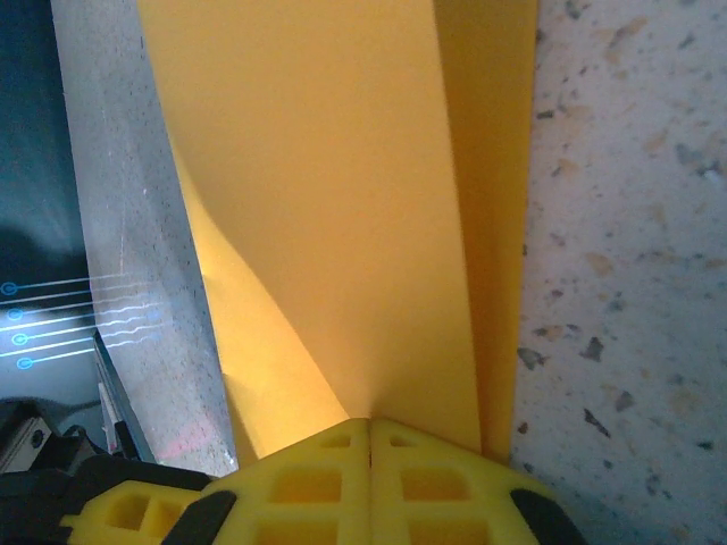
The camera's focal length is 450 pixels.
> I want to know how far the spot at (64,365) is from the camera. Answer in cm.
approximately 65 cm
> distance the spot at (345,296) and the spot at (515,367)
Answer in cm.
approximately 4 cm
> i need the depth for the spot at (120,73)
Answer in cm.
approximately 26 cm
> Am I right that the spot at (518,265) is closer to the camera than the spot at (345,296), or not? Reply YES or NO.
YES
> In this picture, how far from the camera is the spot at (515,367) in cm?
approximately 7 cm
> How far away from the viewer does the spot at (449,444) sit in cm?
approximately 8 cm
